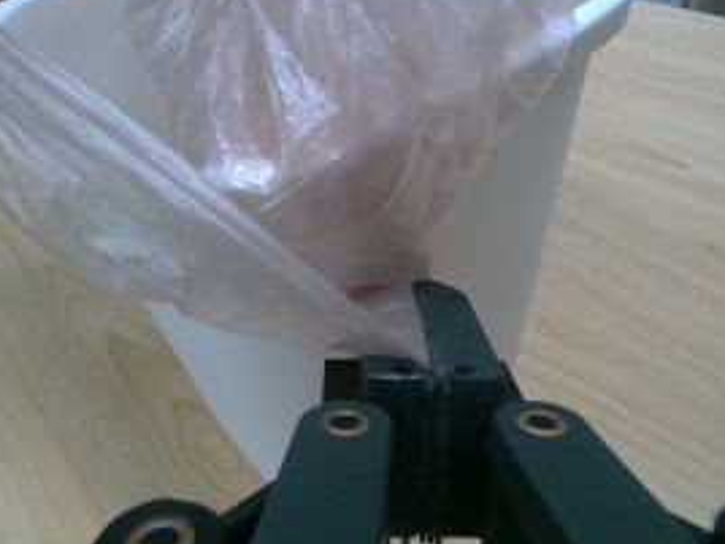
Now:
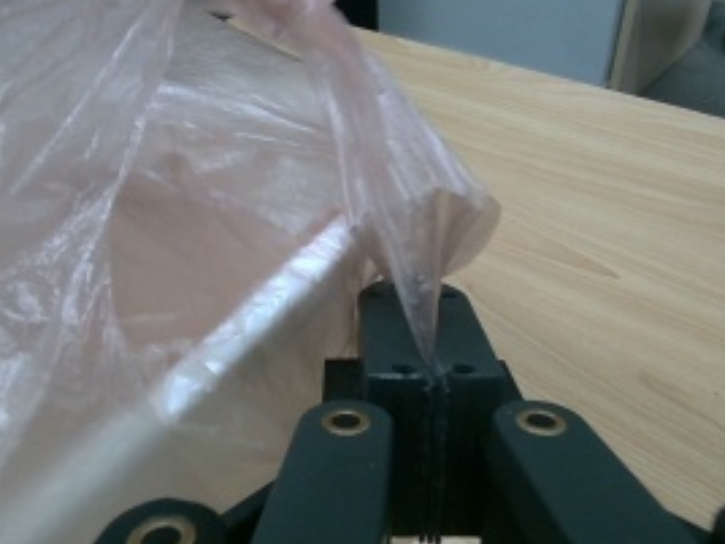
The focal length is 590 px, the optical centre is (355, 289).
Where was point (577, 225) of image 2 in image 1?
[651, 125]
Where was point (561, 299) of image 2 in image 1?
[634, 184]
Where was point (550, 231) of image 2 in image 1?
[625, 129]
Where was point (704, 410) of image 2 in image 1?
out of view
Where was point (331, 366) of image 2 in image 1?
on the gripper
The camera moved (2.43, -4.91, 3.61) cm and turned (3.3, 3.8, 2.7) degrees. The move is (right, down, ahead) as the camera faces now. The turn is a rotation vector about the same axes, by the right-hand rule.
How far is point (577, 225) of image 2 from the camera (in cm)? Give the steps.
Same point in image 1: (651, 125)
Lens distortion: small
Without the rotation = (651, 125) rotated by (-3.3, -3.8, -2.7) degrees = (593, 153)
Parallax in y = 153 - 225 = -72 px
Pixels from centre = 153 - 289 = -136 px
Depth = (focal length × move down - pixels from centre × move ahead) / parallax = (590 × (-4.91) - (-136) × 3.61) / (-72) = (-2896.9 - (-490.96)) / (-72) = -2405.94 / (-72) = 33.4 cm
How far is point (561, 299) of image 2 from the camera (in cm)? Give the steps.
Same point in image 1: (634, 184)
Lens distortion: small
Without the rotation = (634, 184) rotated by (-3.3, -3.8, -2.7) degrees = (581, 210)
Parallax in y = 210 - 299 = -89 px
Pixels from centre = 210 - 289 = -79 px
Depth = (focal length × move down - pixels from centre × move ahead) / parallax = (590 × (-4.91) - (-79) × 3.61) / (-89) = (-2896.9 - (-285.19)) / (-89) = -2611.71 / (-89) = 29.3 cm
